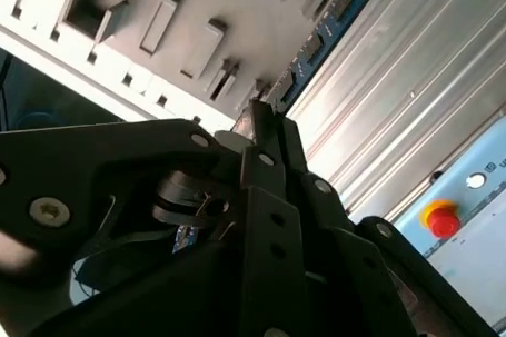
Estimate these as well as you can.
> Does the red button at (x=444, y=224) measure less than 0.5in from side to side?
no
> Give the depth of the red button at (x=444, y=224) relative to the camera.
Roughly 42.1cm.
